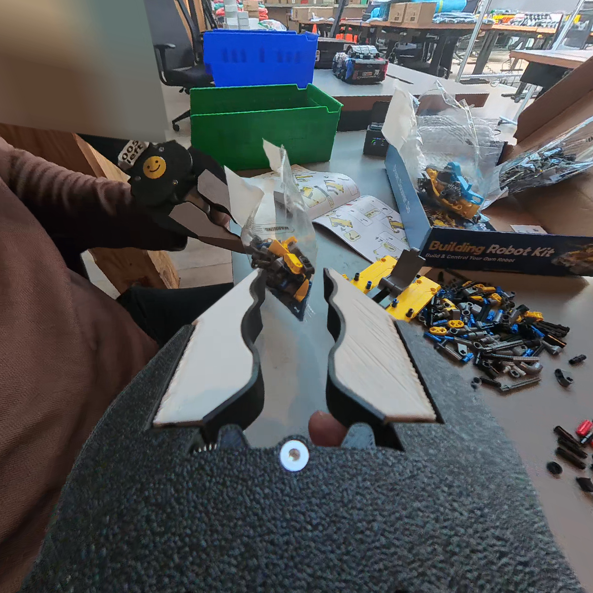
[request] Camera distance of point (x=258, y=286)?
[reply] In camera coordinates, point (x=258, y=286) has a depth of 11.9 centimetres.
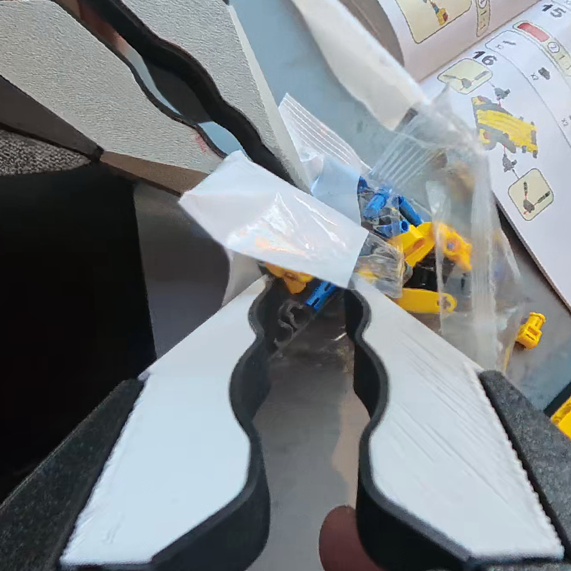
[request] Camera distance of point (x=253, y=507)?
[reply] In camera coordinates, point (x=253, y=507) has a depth of 6.8 centimetres.
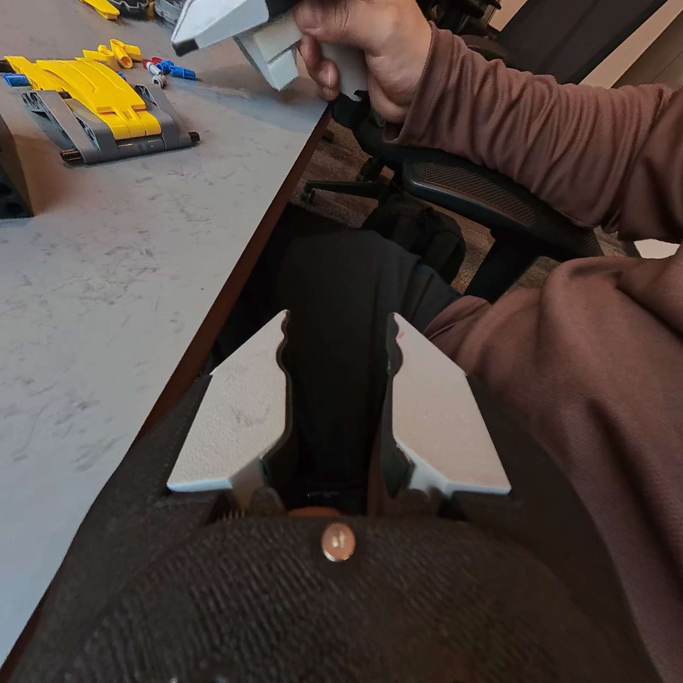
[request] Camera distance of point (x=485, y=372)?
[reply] In camera coordinates, point (x=485, y=372) has a depth of 17.7 centimetres.
